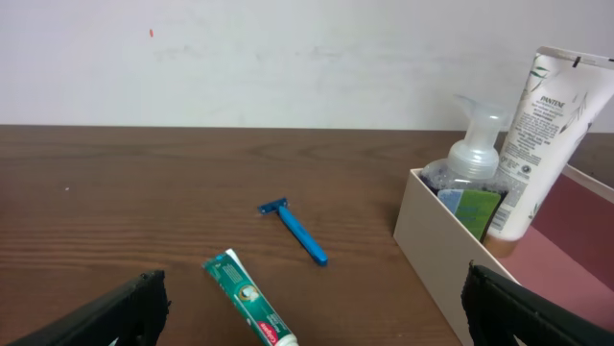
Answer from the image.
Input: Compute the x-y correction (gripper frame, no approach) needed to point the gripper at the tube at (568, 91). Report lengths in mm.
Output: right by 216 mm, then up by 21 mm
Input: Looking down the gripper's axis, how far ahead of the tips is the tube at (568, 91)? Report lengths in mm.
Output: 189 mm
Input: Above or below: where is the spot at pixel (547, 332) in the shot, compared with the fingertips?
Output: below
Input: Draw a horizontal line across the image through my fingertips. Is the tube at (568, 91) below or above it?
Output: above
